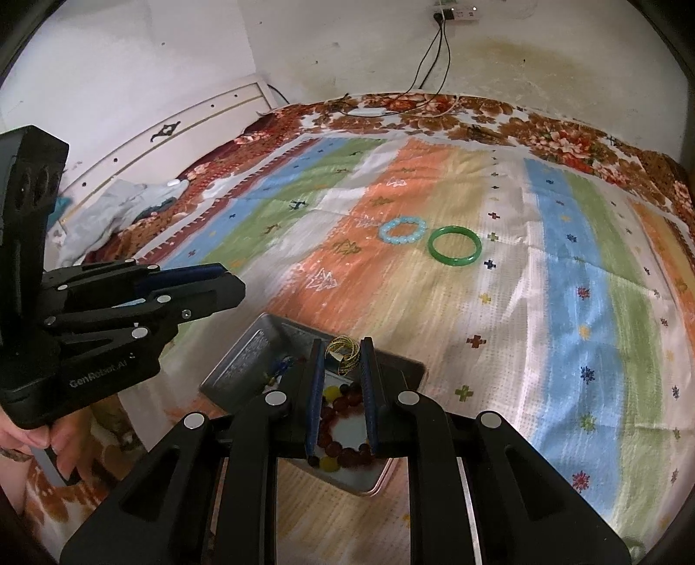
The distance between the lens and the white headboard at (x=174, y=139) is 759 mm.
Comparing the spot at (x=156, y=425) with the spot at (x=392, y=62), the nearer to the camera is the spot at (x=156, y=425).
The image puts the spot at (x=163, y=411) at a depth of 190 mm.
